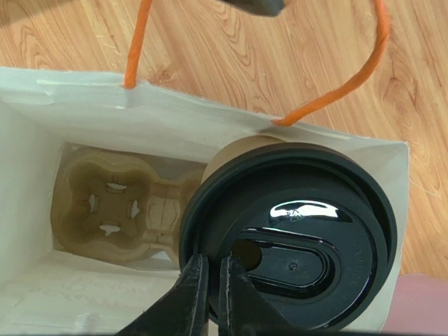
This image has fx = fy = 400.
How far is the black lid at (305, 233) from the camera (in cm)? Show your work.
True size ≈ 7.9 cm
Edges: (204, 181), (387, 276)
Size in pixels = sqrt((387 - 204)^2 + (276 - 181)^2) = 206 px
Depth = focal length * true size / size in pixels = 400 * 7.9 / 206 = 15.3 cm
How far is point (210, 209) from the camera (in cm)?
14.6
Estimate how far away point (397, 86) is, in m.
0.486
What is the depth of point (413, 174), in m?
0.491
